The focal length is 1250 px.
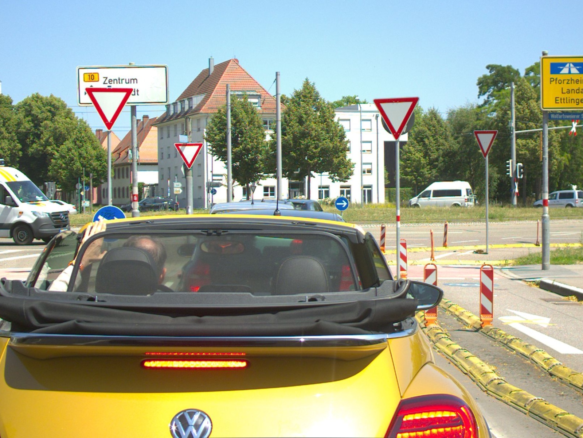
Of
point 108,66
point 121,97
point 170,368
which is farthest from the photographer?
point 108,66

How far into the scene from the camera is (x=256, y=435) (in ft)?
10.9

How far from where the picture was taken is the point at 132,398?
3.45 m

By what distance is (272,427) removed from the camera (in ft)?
11.1

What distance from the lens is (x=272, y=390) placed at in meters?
3.47

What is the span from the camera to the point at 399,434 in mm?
3438

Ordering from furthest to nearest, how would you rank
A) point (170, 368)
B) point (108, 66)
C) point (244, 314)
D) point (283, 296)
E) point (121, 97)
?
point (108, 66) > point (121, 97) > point (283, 296) > point (244, 314) > point (170, 368)

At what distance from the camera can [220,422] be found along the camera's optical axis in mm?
3383

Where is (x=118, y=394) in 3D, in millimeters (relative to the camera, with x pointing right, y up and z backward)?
(-476, -480, -3438)

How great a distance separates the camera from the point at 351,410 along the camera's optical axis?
135 inches

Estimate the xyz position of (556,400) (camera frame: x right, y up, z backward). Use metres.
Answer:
(2.03, -1.38, -9.59)

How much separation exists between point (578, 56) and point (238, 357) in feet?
76.1

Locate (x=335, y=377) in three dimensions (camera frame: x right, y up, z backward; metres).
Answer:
(0.12, -0.44, -3.50)

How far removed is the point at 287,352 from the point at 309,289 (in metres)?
1.01

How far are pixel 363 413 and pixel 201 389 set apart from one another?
455 mm

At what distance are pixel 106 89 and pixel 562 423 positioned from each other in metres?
14.3

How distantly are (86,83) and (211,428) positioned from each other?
22.1 metres

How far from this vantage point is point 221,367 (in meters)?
3.32

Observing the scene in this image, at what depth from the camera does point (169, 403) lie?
340 cm

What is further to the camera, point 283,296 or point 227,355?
point 283,296

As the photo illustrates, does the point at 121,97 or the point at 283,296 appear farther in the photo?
the point at 121,97

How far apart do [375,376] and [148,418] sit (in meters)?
0.67
